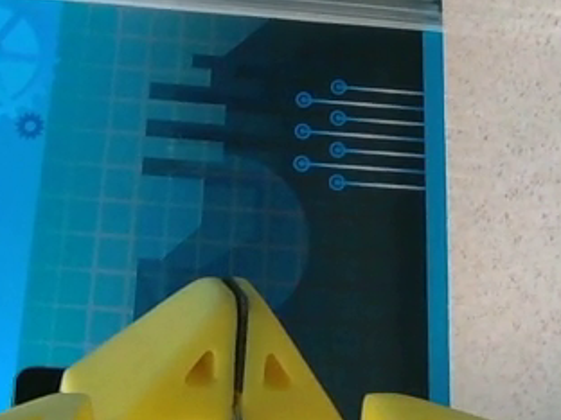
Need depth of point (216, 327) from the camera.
11.8 centimetres.

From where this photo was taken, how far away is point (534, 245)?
52.4 centimetres.

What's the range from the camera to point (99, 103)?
74.5 centimetres.

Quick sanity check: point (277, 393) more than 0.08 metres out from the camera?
Yep.

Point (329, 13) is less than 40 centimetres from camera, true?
Nope.

